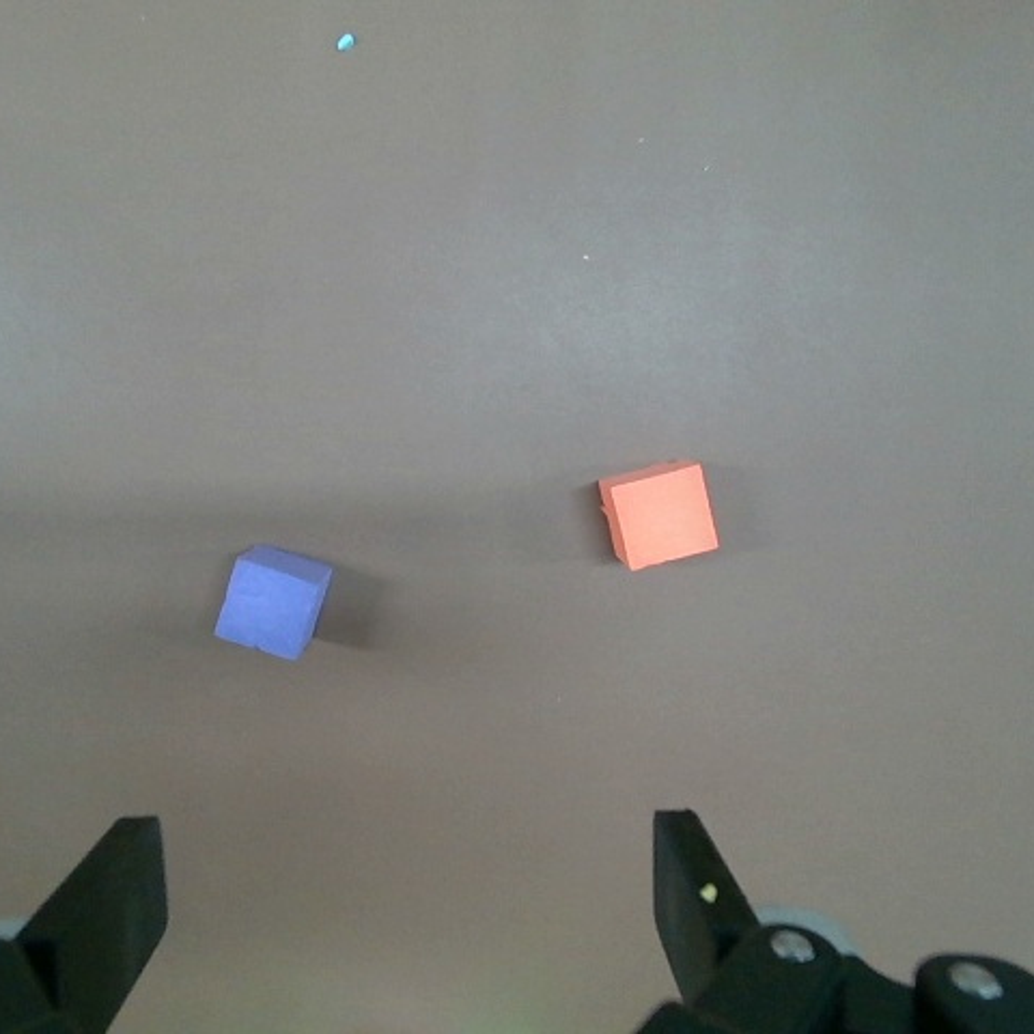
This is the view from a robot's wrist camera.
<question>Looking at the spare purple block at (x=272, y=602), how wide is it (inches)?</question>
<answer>roughly 2.7in</answer>
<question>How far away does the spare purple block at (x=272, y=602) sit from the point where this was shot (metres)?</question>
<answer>roughly 0.574m</answer>
